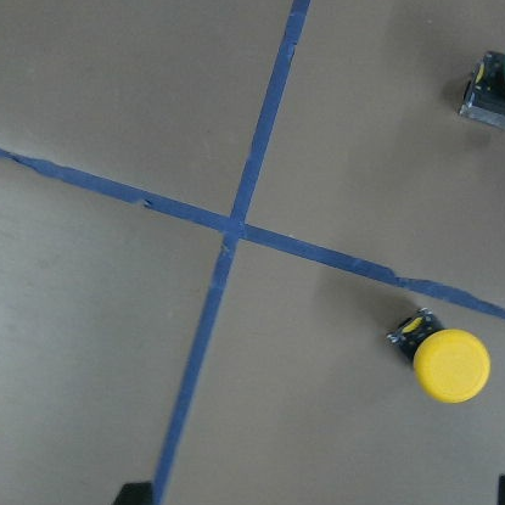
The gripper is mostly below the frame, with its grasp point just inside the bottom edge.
what depth is the yellow cap at
286 millimetres

In the wrist camera image, what side-to-side and up-down translation aligns the tool tip with the yellow cap?
75 millimetres right, 9 millimetres up

